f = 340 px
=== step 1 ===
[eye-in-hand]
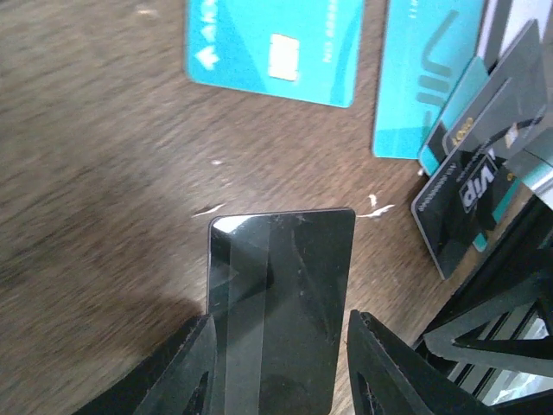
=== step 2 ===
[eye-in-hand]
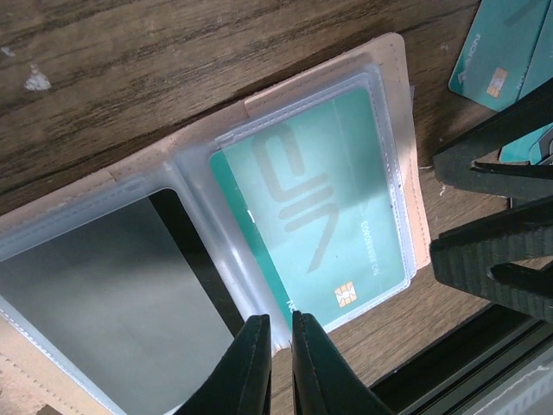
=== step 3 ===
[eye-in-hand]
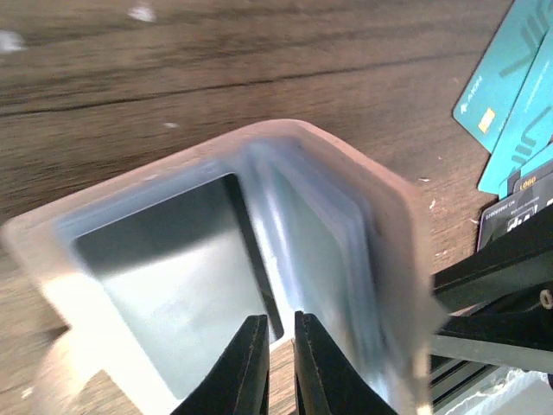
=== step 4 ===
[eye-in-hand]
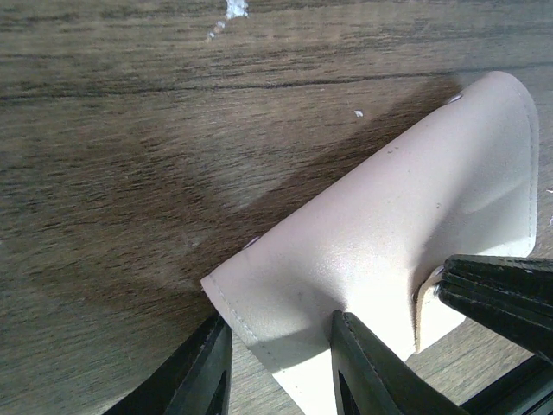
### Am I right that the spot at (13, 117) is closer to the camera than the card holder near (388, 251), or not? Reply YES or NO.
YES

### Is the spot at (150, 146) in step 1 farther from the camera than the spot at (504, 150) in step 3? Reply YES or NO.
NO

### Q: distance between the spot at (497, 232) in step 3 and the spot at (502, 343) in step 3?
139 mm

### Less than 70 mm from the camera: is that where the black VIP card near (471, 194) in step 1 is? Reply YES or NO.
NO

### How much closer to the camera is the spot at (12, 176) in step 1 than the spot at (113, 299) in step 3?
47 mm

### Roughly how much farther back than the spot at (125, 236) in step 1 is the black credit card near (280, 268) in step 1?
28 mm

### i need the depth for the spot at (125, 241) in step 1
80 mm

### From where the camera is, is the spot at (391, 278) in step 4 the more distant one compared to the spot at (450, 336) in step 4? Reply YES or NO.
NO

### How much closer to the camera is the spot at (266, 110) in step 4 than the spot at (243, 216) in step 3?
41 mm

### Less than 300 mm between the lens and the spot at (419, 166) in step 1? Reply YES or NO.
YES

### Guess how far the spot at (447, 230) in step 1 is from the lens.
153 mm

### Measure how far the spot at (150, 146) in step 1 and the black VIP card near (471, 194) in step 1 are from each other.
144 mm

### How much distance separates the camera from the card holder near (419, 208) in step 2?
146 mm

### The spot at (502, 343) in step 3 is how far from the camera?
108 mm

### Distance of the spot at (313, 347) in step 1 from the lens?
123 mm

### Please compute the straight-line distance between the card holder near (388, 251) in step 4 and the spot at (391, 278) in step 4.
9 mm

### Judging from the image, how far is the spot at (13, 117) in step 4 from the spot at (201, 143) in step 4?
35 mm

